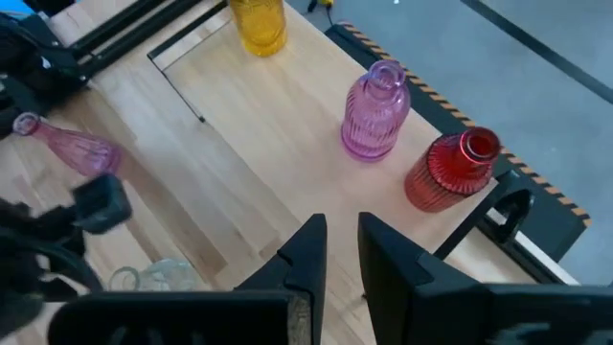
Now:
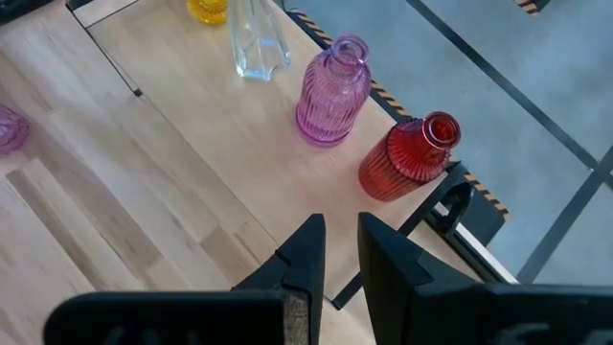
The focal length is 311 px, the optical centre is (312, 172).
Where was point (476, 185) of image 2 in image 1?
[547, 188]
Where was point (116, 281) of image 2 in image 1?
[189, 285]
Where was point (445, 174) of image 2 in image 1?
[494, 184]
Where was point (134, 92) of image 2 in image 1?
[199, 119]
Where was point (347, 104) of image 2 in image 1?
[387, 124]
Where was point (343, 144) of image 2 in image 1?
[388, 158]
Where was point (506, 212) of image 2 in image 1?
[586, 217]
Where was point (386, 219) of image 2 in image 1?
[434, 231]
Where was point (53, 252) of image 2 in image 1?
[140, 260]
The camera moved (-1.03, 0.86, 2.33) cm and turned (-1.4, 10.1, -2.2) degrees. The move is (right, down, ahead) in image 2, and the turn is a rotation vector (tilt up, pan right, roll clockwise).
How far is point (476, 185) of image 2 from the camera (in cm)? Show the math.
In image 1: (547, 188)
Lens distortion: small
With the camera's turn undone = (547, 188) rotated by (1.4, -10.1, 2.2) degrees = (470, 186)
Shift in x = 470 - 476 = -6 px, too small to triangulate
Estimated depth: about 147.7 cm
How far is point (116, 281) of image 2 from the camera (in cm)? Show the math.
In image 1: (189, 285)
Lens distortion: small
With the camera's turn undone = (189, 285) rotated by (1.4, -10.1, 2.2) degrees = (117, 280)
Shift in x = 117 - 116 = 1 px, too small to triangulate
Estimated depth: about 40.9 cm
